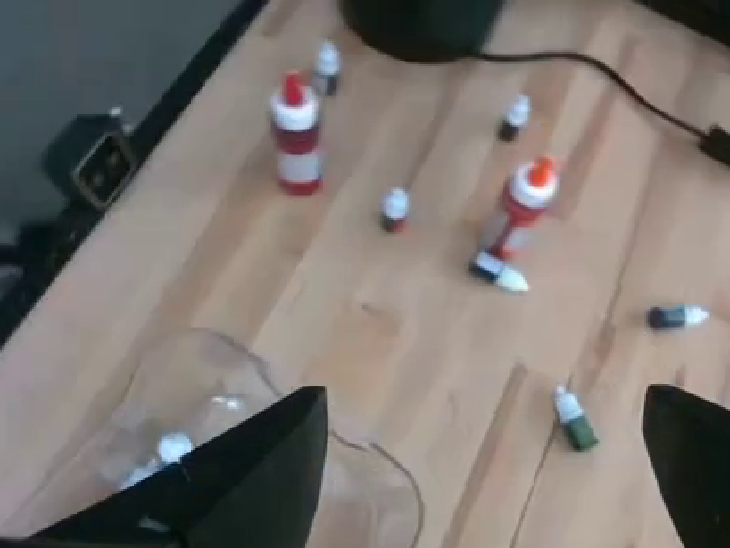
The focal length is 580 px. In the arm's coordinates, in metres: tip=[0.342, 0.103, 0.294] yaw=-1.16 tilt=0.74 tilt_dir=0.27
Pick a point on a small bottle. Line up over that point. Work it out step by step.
Small bottle: at (671, 318)
Spot straight below the gripper: (401, 510)
Error right in the image ≈ 0.208 m
Error up in the image ≈ 0.144 m
Image right, in the arm's axes = (cos(yaw), sin(yaw)) = (cos(-1.16), sin(-1.16)) = (0.399, -0.917)
Image up, in the arm's axes = (-sin(yaw), cos(yaw)) = (0.917, 0.399)
Move = error right × image right + error up × image up = 0.208 × (0.399, -0.917) + 0.144 × (0.917, 0.399) = (0.215, -0.133) m
New position = tip + move = (0.342, 0.103) + (0.215, -0.133) = (0.557, -0.030) m
Length of the move = √(0.215² + (-0.133)²) = 0.253 m
Lined up already (within 0.02 m)? 0.253 ≥ 0.02, so no
